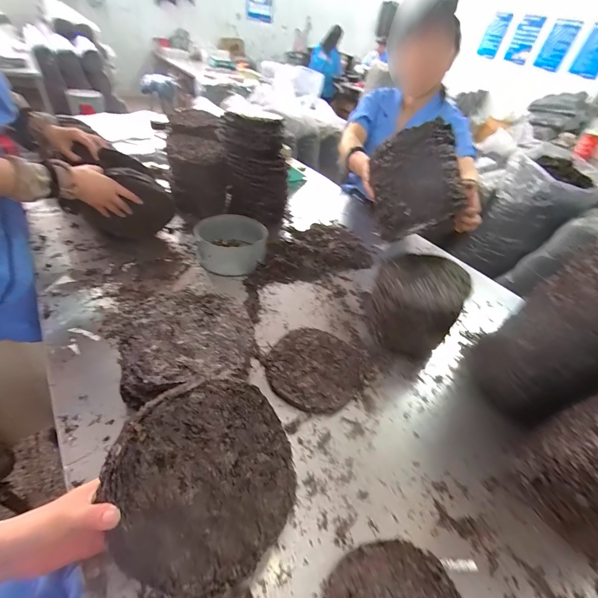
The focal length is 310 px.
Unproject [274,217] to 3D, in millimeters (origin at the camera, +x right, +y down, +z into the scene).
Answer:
(-88, -293, 1111)

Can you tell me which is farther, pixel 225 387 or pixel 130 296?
pixel 130 296

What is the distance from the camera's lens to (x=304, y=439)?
54.4cm

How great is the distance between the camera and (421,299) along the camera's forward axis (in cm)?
64.6

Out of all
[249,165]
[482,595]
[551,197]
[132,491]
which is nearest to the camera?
[132,491]

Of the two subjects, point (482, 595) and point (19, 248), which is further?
point (19, 248)

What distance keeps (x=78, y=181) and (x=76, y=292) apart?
10.16 inches

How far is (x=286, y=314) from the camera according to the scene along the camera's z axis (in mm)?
772

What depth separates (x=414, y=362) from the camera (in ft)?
2.332

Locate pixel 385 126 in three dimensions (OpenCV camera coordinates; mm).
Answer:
(332, -664, 1188)

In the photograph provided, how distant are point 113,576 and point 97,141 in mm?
973

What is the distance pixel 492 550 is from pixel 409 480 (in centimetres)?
13.9

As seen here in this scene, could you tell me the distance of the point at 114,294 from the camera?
0.746 meters

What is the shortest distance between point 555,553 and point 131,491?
62.2 centimetres

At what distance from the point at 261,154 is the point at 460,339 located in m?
0.817

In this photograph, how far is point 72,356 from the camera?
1.990ft

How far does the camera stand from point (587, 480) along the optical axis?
42.9 cm

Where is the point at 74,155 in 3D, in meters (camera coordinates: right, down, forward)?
(-0.607, -0.387, 0.833)

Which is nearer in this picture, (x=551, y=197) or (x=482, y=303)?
(x=482, y=303)

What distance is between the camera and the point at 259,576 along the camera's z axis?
15.76 inches

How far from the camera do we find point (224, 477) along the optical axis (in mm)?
334

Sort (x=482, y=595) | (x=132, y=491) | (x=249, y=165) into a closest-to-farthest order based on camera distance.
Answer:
(x=132, y=491)
(x=482, y=595)
(x=249, y=165)

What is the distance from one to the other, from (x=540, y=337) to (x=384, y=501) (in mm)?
408
